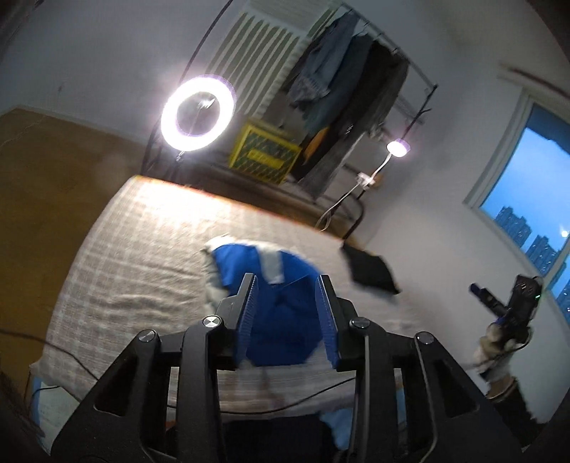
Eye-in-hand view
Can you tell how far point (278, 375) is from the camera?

about 34.0 centimeters

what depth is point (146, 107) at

about 120.8 centimeters

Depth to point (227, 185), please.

about 145.1 centimeters

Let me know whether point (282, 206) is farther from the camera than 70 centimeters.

yep

